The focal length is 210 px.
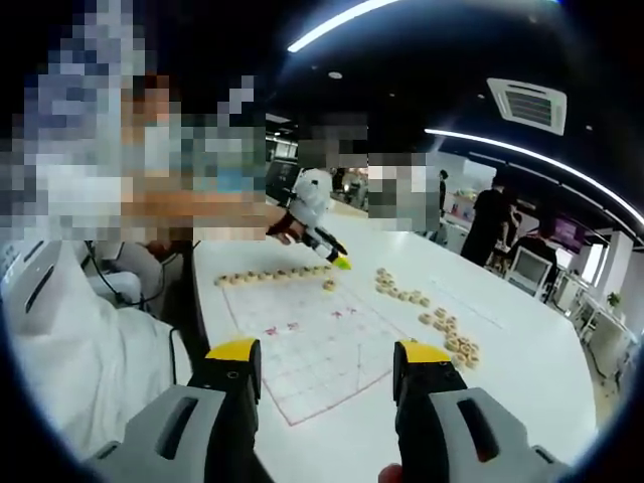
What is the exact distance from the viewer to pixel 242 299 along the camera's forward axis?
33.0cm

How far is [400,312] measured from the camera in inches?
15.80

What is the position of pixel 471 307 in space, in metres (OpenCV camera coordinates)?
(0.401, 0.181, 0.471)

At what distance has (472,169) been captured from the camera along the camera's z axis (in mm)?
3575

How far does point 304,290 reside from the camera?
406 millimetres

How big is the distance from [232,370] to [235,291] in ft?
0.99

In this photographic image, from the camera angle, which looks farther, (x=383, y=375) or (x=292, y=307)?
(x=292, y=307)

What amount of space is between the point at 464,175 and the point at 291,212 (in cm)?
471.0

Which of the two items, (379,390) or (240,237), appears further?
(240,237)

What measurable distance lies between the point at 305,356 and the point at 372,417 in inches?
4.73

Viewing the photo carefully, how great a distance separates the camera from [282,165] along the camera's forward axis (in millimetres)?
936

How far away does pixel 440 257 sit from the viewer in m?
0.88

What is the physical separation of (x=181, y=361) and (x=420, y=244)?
1.08 m

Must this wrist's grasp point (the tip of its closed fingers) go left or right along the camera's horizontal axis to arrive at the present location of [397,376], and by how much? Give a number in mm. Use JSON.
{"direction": "right", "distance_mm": 24}

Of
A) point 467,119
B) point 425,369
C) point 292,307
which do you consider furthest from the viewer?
point 467,119

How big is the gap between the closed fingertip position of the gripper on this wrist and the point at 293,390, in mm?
142

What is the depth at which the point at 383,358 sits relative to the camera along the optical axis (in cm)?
27.2

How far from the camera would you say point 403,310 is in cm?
41.2

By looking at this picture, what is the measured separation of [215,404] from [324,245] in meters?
0.39

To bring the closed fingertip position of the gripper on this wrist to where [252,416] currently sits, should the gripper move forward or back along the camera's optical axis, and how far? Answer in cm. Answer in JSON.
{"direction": "back", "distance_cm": 7.0}

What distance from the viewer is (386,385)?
223 millimetres

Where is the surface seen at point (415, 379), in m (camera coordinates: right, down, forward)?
(0.036, 0.057, 0.068)

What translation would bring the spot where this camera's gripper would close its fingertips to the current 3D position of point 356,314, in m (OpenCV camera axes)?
(0.042, 0.076, 0.242)

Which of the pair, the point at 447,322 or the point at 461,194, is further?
the point at 461,194

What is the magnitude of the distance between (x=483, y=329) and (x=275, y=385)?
46.9cm

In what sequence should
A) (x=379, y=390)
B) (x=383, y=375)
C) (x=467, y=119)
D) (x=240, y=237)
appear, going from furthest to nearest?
1. (x=467, y=119)
2. (x=240, y=237)
3. (x=383, y=375)
4. (x=379, y=390)

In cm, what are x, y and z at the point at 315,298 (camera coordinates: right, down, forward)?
(-2.3, 10.5, 39.0)
